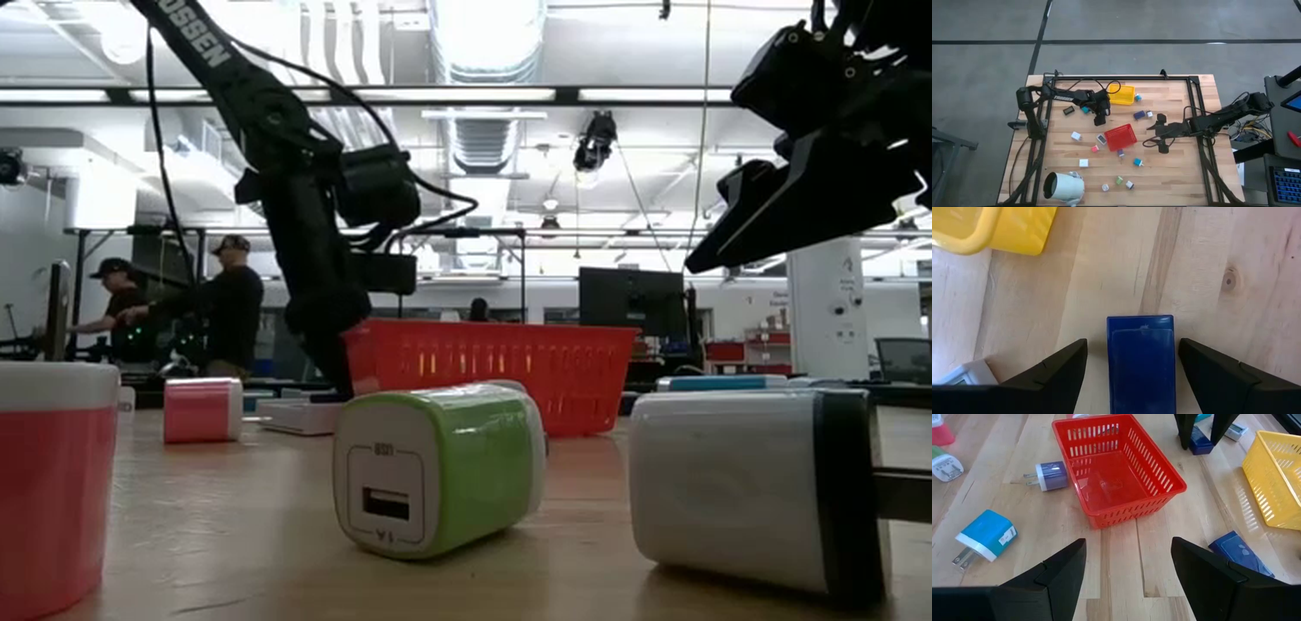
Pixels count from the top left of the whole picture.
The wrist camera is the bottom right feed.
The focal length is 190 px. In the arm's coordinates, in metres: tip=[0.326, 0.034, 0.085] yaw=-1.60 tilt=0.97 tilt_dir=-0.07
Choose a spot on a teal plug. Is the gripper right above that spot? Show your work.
Teal plug: pixel (984, 536)
Going straight down, the gripper lands at: (1120, 589)
Gap right in the picture: about -0.129 m
Gap up in the picture: about 0.036 m
Picture right, in the arm's axes = (cos(yaw), sin(yaw)) = (cos(-1.60), sin(-1.60)) = (-0.029, -1.000)
Picture up, in the arm's axes = (-sin(yaw), cos(yaw)) = (1.000, -0.029)
Move = gap right * picture right + gap up * picture up = -0.129 * (-0.029, -1.000) + 0.036 * (1.000, -0.029) = (0.040, 0.128) m
Target = tip + move = (0.326, 0.034) + (0.040, 0.128) = (0.366, 0.162) m
Length of the move = sqrt(0.040^2 + 0.128^2) = 0.134 m
Lined up (within 0.02 m)? 0.134 >= 0.02, so no
